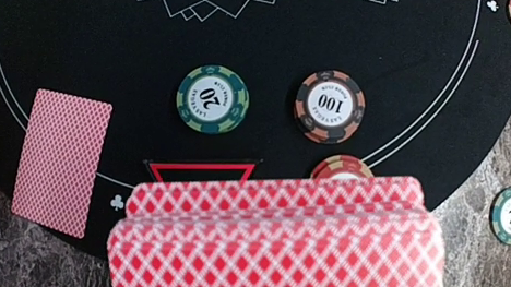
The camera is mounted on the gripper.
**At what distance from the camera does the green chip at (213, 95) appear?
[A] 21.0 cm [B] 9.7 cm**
A

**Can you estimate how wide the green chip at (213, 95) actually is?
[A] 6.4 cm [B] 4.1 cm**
B

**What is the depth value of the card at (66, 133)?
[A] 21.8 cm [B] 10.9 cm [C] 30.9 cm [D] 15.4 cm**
A

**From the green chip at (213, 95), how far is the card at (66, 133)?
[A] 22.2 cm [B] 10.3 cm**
B

